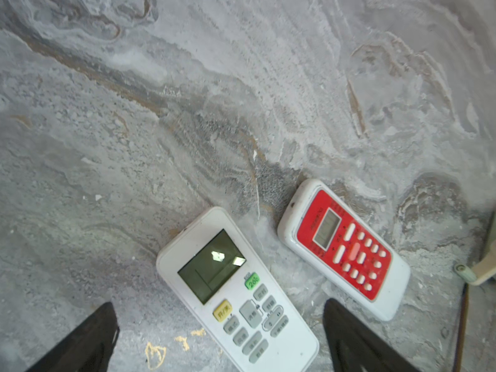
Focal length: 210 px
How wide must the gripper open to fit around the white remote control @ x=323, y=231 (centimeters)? 5.4 cm
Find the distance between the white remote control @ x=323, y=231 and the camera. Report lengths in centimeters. 16.0 cm
